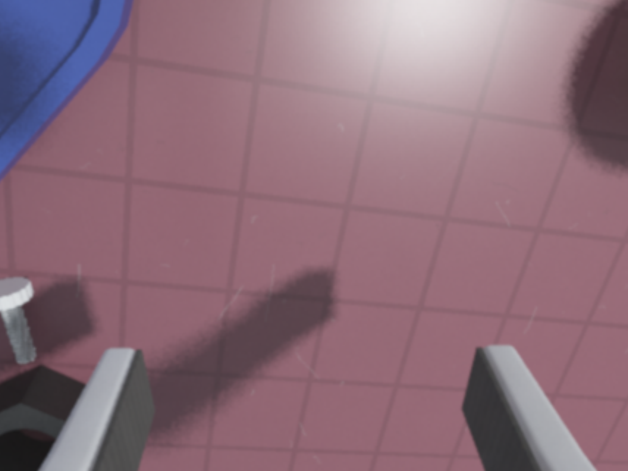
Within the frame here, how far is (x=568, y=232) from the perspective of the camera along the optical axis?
0.183m

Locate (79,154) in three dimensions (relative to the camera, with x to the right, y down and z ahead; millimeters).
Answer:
(-68, -23, 146)

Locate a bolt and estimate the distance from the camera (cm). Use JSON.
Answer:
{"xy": [9, 305], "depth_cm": 14.5}

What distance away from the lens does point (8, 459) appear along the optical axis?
164 mm

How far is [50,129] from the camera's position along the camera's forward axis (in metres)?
0.142

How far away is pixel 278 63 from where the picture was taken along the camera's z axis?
14.6 centimetres

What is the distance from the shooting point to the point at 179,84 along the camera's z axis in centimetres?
14.4

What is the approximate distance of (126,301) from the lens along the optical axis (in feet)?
0.541

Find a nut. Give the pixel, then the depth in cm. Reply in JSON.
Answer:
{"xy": [13, 408], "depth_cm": 15.0}

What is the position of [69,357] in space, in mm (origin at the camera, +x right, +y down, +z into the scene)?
(-84, 42, 169)

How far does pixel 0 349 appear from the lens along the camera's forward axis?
16.4cm

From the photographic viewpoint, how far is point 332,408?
19.6 cm
